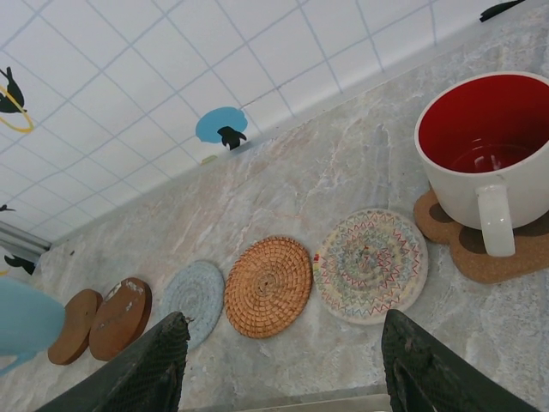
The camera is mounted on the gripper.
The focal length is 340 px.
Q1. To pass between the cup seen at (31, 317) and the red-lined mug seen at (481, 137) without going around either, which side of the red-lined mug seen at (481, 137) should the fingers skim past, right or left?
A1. left

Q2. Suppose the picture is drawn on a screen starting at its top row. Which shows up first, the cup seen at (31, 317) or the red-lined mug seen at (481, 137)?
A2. the red-lined mug

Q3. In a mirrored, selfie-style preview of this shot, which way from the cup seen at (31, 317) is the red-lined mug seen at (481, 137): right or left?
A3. left

